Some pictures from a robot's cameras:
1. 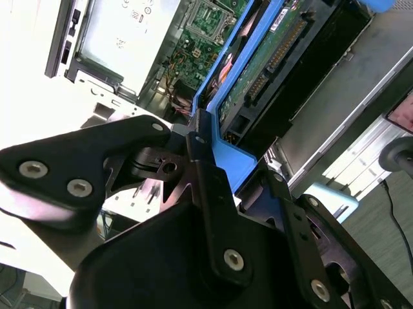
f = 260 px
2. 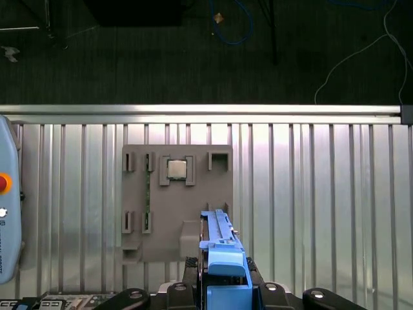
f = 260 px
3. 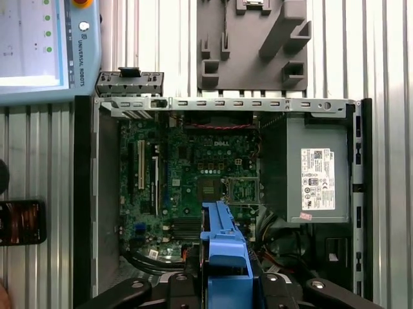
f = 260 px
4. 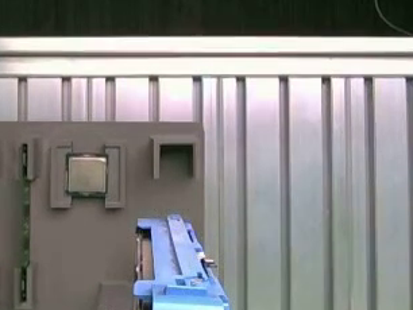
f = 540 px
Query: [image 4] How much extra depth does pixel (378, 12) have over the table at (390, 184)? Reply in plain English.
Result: Relative to the camera, pixel (378, 12) is deeper than the table at (390, 184) by 0.839 m.
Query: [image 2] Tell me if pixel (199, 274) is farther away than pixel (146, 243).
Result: No
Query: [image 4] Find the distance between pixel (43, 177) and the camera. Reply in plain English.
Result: Pixel (43, 177) lies at roughly 0.460 m from the camera.
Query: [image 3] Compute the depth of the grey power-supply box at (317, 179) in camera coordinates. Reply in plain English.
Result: The camera is separated from the grey power-supply box at (317, 179) by 0.320 m.
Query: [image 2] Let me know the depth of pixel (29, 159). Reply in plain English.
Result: The z-distance from the camera to pixel (29, 159) is 0.477 m.
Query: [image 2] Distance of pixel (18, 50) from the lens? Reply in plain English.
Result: The camera sees pixel (18, 50) at a depth of 1.281 m.
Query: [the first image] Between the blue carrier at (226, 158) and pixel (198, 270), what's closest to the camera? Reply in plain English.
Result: Of the blue carrier at (226, 158) and pixel (198, 270), the camera is closer to pixel (198, 270).
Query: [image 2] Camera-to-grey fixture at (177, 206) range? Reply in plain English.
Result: The grey fixture at (177, 206) lies at roughly 0.472 m from the camera.
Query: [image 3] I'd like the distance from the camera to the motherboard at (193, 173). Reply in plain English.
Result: From the lens, the motherboard at (193, 173) is about 0.456 m away.
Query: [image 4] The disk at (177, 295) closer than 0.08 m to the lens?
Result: No
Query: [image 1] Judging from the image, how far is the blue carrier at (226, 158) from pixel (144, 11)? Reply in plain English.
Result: The direct distance between the blue carrier at (226, 158) and pixel (144, 11) works out to 0.211 m.
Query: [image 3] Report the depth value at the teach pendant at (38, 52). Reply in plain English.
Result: The camera's distance to the teach pendant at (38, 52) comes out to 0.441 m.
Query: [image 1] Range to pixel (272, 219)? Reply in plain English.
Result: From where the picture was taken, pixel (272, 219) is about 0.102 m away.
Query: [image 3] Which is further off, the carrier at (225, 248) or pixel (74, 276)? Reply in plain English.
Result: Of the carrier at (225, 248) and pixel (74, 276), the more remote from the camera is pixel (74, 276).
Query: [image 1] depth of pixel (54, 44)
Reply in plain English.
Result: Pixel (54, 44) sits 0.267 m from the camera.
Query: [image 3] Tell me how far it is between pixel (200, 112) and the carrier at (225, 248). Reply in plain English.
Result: The real-world distance between pixel (200, 112) and the carrier at (225, 248) is approximately 0.224 m.
